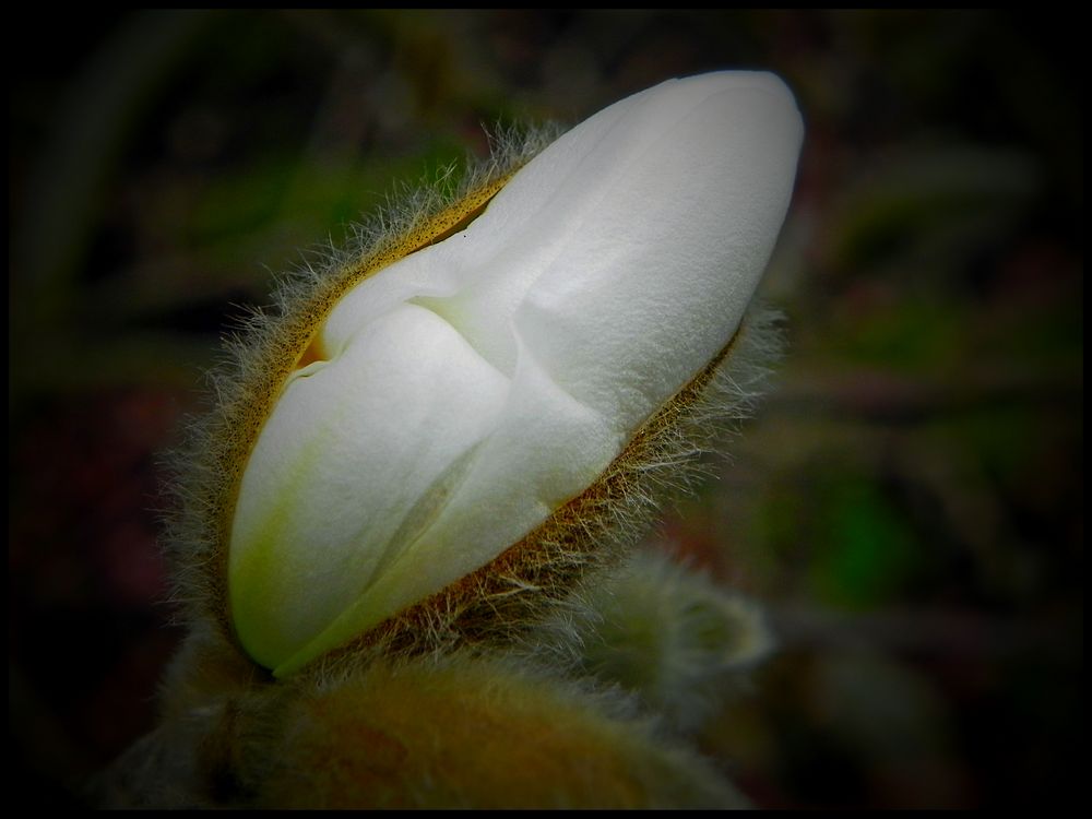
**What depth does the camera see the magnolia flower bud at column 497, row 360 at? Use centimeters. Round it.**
about 10cm

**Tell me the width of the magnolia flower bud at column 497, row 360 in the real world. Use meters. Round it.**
about 0.02m

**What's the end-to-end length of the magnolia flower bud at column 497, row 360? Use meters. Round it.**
about 0.05m

